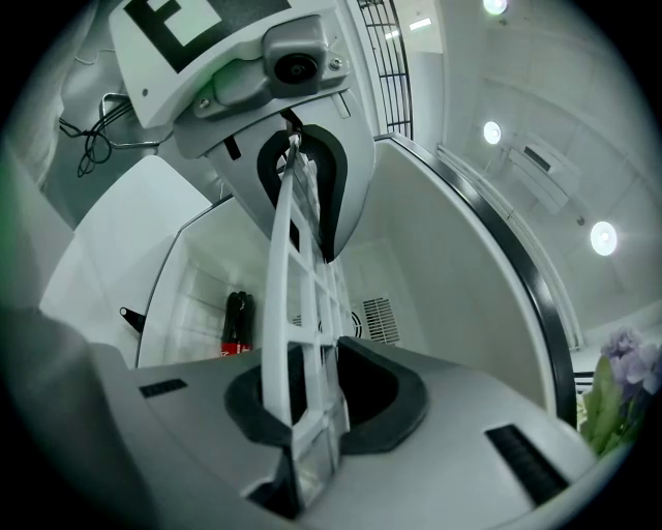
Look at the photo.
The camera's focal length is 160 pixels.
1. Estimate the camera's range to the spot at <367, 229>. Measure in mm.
Along the camera's viewing axis, the spot at <367, 229> is 315 millimetres out.
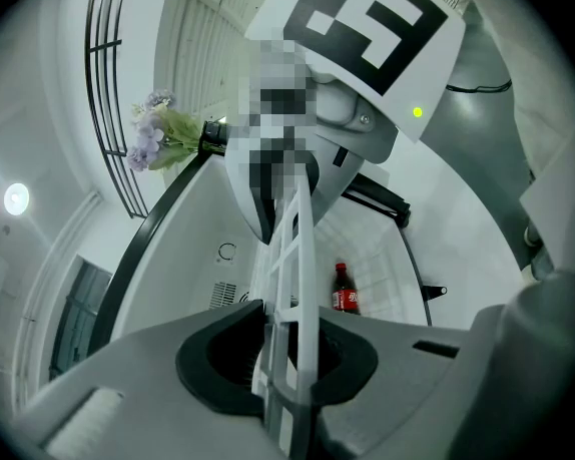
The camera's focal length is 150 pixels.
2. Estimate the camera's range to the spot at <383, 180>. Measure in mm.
Along the camera's viewing axis, the spot at <383, 180> is 332 millimetres out.
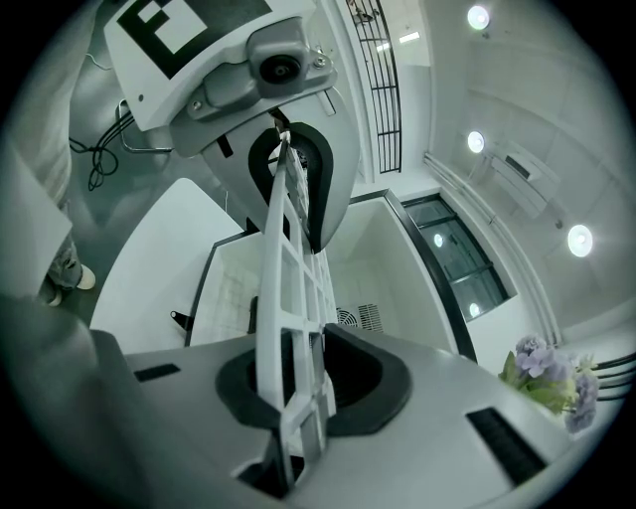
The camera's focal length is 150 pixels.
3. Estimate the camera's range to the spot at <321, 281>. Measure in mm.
Along the camera's viewing axis, the spot at <321, 281> is 138 millimetres out.
